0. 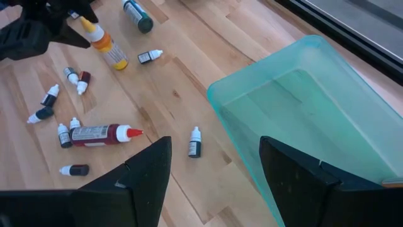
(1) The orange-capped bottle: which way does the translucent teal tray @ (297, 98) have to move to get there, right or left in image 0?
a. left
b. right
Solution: a
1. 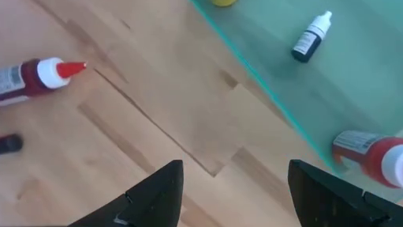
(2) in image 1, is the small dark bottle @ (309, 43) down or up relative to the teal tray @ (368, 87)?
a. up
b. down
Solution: a
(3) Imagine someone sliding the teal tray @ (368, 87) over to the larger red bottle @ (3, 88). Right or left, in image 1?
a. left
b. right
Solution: a
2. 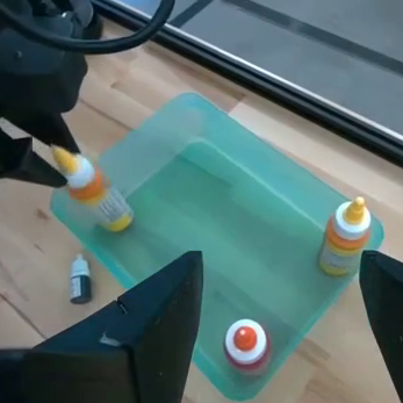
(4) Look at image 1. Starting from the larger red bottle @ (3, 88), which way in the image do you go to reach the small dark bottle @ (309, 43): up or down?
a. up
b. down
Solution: a
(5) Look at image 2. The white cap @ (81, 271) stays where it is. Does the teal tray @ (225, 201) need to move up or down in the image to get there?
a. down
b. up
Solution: a
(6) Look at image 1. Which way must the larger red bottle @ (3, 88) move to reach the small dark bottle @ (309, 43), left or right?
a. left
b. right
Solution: b
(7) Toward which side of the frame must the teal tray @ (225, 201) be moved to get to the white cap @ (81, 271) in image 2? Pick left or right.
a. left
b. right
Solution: a
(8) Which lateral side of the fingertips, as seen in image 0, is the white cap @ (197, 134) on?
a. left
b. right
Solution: a
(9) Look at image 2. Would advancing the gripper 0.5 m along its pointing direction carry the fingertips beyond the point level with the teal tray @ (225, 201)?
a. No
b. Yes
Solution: b
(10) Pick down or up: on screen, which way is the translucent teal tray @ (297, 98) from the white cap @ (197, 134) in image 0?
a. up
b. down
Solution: a
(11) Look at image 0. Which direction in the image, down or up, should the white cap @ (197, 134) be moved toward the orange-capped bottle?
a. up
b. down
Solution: a
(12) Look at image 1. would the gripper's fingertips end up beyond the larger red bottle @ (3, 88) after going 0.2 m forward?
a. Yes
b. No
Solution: a
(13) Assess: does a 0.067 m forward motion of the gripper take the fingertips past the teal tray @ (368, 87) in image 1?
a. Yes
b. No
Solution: b
